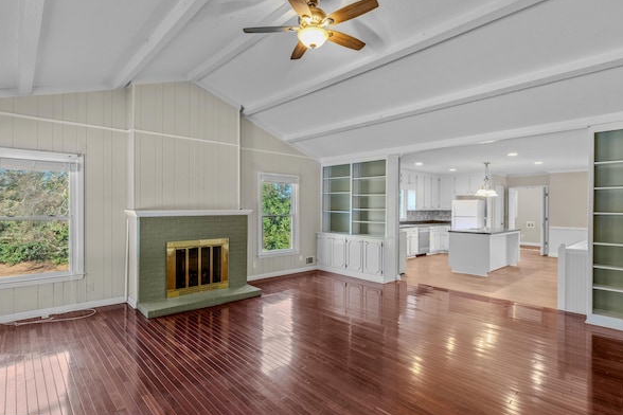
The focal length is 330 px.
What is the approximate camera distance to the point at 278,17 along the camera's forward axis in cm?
334

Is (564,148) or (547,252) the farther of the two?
(547,252)

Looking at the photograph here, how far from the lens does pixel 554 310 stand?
4458 millimetres

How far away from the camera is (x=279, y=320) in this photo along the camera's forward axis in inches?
162

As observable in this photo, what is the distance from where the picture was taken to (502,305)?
470cm

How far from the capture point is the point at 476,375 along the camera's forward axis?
275 centimetres

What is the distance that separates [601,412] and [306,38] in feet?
11.4

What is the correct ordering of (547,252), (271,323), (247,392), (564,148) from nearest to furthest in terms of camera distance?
(247,392)
(271,323)
(564,148)
(547,252)

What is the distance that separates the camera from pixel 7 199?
401 cm

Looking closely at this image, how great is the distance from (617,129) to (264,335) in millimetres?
4708

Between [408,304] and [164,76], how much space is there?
4855 mm

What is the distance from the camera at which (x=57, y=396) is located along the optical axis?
8.08ft

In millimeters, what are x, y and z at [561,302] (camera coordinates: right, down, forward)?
(3428, 1304, 4459)

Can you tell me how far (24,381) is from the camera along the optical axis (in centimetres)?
266

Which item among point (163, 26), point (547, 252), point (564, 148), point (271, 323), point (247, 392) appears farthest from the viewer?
point (547, 252)

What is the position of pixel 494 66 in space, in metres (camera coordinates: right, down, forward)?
(1.97, -1.52, 3.54)

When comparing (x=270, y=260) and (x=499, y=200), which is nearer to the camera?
(x=270, y=260)

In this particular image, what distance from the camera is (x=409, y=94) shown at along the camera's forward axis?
4397 mm

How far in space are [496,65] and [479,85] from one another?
40 cm

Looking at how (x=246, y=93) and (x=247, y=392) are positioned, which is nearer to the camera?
(x=247, y=392)

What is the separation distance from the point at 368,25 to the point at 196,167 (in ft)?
10.8

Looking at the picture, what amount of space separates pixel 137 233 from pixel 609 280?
20.1ft

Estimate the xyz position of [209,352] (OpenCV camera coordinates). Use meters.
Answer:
(-1.01, 1.43, 3.24)
